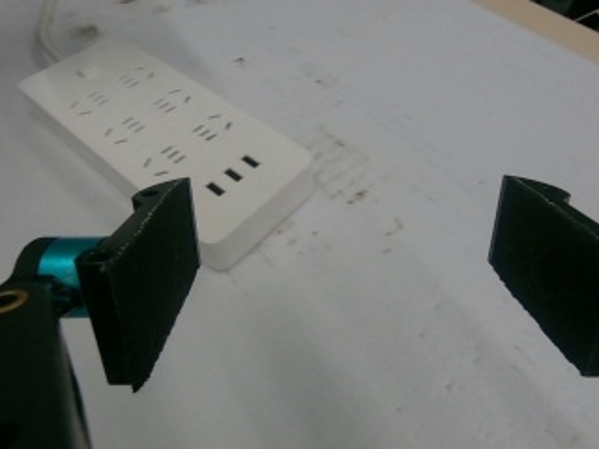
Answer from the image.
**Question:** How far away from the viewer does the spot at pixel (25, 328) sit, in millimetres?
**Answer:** 62 mm

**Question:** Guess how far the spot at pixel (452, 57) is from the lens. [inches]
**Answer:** 13.9 in

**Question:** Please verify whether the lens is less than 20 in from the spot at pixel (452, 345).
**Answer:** yep

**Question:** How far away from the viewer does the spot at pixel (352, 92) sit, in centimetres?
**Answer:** 32.9 cm

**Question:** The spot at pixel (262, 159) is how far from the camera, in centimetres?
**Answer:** 24.7 cm

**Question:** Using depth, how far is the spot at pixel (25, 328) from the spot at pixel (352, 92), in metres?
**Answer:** 0.306 m

